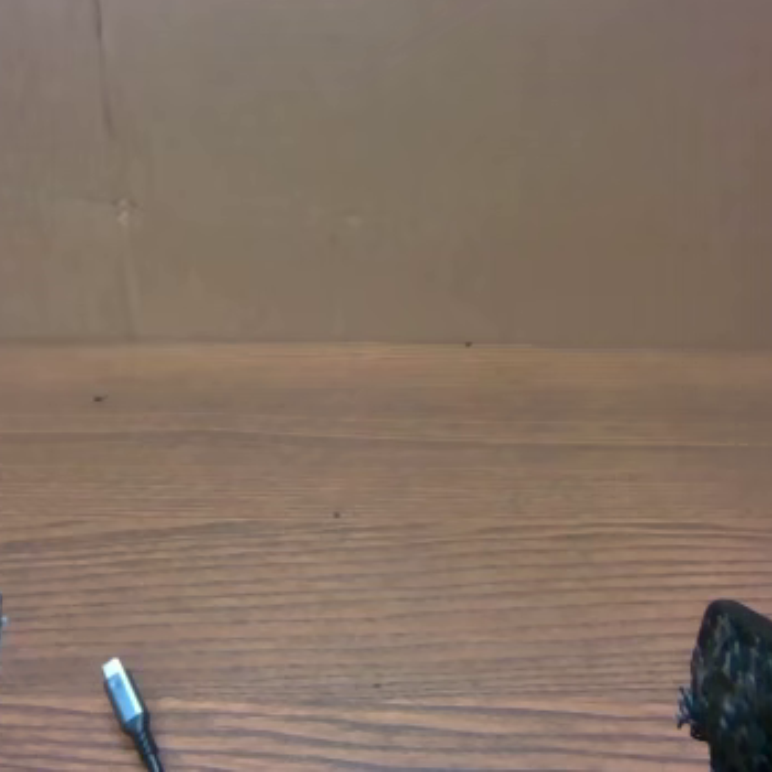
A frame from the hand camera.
Please state the horizontal and vertical adjustment that aligns the gripper's axis with the small plug.
Left 9.2 cm, down 17.4 cm

